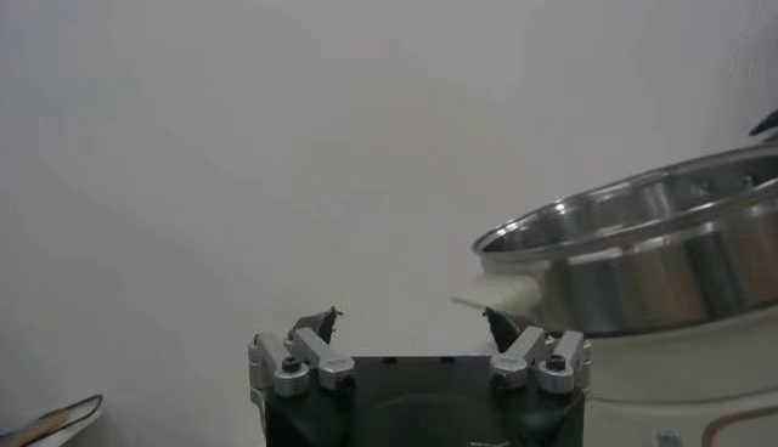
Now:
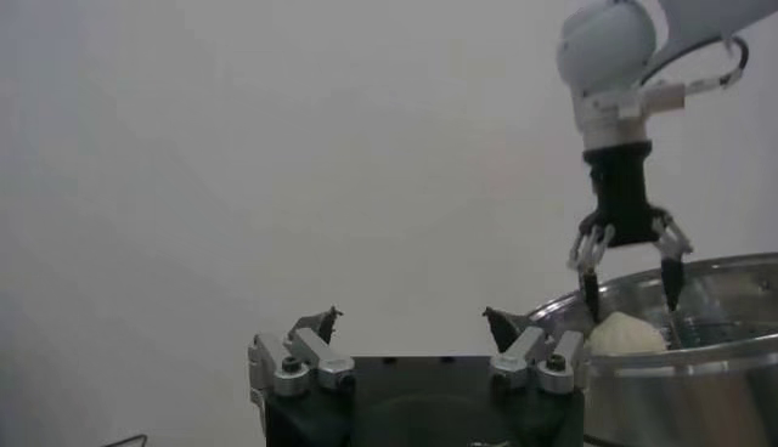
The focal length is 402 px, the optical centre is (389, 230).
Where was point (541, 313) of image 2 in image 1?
[501, 232]
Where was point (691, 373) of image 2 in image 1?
[636, 251]
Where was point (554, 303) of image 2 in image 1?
[514, 222]
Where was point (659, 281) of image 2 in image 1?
[614, 194]
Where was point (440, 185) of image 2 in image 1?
[396, 120]
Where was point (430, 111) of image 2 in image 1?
[381, 41]
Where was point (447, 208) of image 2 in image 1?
[405, 143]
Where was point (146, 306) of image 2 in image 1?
[94, 265]
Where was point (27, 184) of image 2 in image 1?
out of view
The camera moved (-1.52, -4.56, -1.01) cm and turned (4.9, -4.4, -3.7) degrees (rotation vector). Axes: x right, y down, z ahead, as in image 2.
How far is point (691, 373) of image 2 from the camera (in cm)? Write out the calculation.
In image 1: (636, 251)
Lens distortion: small
Corrected for the turn = (636, 251) rotated by (-4.9, 4.4, 3.7) degrees = (680, 306)
Shift in y = 306 - 373 = -67 px
Pixels from centre = 306 - 230 = 76 px
Depth = (focal length * move down - pixels from centre * move ahead) / shift = (402 * (-4.56) - 76 * (-1.01)) / (-67) = (-1833.12 - (-76.76)) / (-67) = -1756.36 / (-67) = 26.2 cm
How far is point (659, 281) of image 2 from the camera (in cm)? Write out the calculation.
In image 1: (614, 194)
Lens distortion: small
Corrected for the turn = (614, 194) rotated by (-4.9, 4.4, 3.7) degrees = (657, 244)
Shift in y = 244 - 281 = -37 px
Pixels from centre = 244 - 230 = 14 px
Depth = (focal length * move down - pixels from centre * move ahead) / shift = (402 * (-4.56) - 14 * (-1.01)) / (-37) = (-1833.12 - (-14.14)) / (-37) = -1818.98 / (-37) = 49.2 cm
